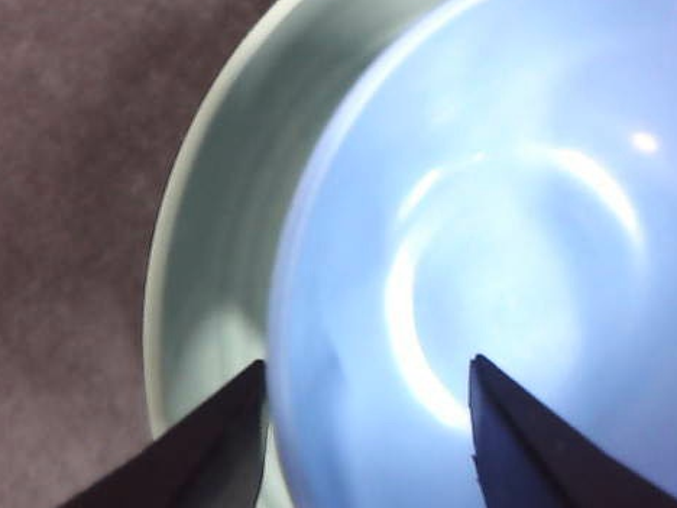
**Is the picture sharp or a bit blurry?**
The picture is a bit blurry and soft.

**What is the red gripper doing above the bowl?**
The gripper is black, not red.

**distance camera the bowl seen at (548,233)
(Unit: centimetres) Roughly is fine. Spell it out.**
Sixteen centimetres

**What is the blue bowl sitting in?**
The blue bowl is sitting in a pale green dish that looks like a larger bowl.

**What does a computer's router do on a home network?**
It passes data between devices and the internet.

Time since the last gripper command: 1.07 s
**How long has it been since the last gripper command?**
1.07 s

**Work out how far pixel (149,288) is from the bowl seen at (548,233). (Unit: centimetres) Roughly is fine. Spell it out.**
Ten centimetres

